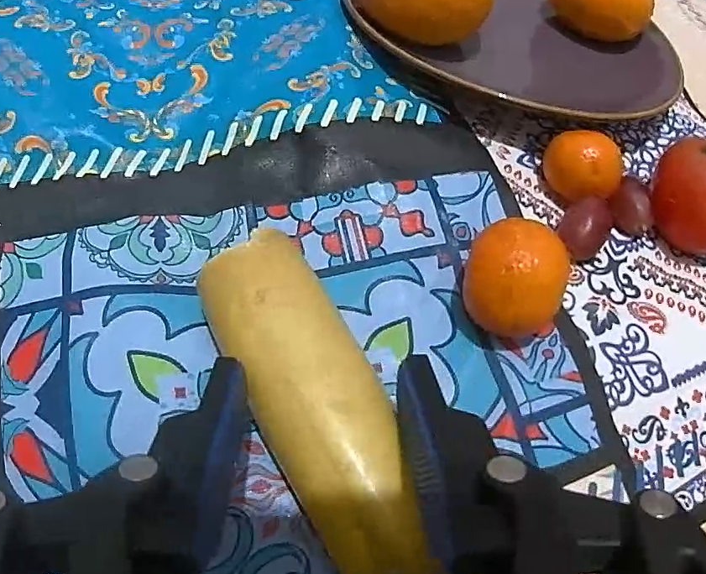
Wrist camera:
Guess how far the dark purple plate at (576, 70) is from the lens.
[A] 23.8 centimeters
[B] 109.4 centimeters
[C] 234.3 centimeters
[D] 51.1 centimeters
A
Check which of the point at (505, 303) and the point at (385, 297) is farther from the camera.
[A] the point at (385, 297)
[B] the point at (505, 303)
A
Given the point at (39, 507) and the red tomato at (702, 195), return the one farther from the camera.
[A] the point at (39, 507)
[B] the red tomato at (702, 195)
B
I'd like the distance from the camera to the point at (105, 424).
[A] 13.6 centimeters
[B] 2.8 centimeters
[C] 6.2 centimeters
A
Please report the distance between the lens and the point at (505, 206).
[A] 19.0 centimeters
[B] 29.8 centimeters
A
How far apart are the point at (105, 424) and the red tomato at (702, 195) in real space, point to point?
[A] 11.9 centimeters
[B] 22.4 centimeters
B
